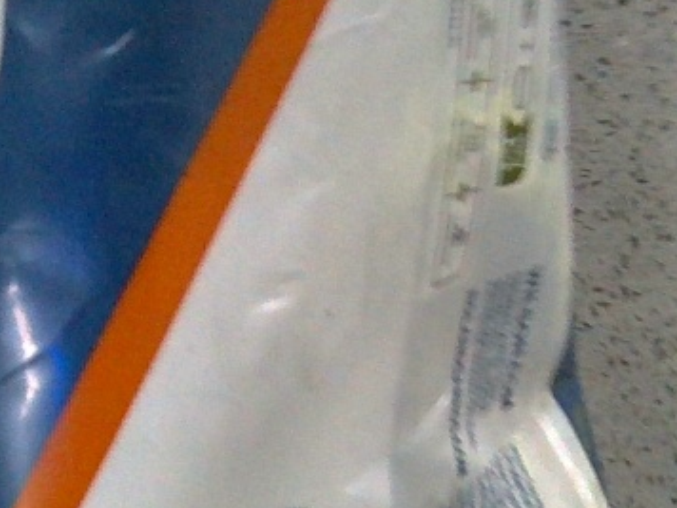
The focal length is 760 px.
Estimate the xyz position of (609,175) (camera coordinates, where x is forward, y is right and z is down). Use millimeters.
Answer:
(150, 52, -15)

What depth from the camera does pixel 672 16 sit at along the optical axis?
15.7cm

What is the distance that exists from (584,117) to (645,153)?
0.016 meters

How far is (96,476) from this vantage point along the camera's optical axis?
58 millimetres

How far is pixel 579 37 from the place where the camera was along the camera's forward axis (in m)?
0.148

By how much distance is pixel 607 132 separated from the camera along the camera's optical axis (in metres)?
0.150

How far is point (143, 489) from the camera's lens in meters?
0.059

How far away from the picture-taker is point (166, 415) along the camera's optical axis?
2.39 inches

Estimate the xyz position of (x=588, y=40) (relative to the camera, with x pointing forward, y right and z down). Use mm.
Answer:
(149, 47, -40)

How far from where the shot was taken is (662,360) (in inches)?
6.05

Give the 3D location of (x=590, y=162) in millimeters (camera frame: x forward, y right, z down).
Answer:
(148, 48, -17)

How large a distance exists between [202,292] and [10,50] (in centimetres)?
2.4

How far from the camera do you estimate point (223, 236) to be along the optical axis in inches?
2.52

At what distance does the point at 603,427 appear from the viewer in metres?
0.148
